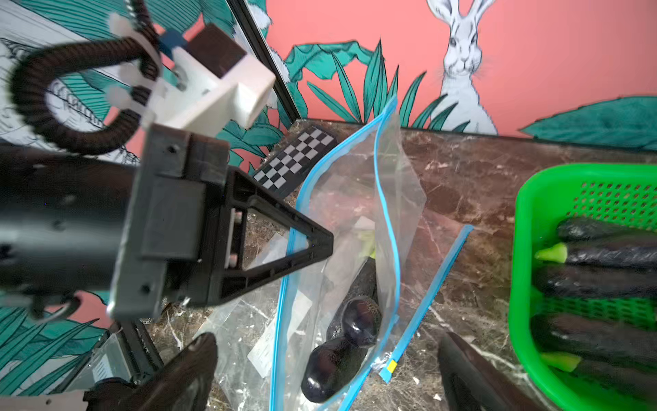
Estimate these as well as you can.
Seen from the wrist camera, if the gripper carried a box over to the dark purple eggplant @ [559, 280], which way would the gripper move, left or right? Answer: right
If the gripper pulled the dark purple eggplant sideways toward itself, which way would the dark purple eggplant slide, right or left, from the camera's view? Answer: left
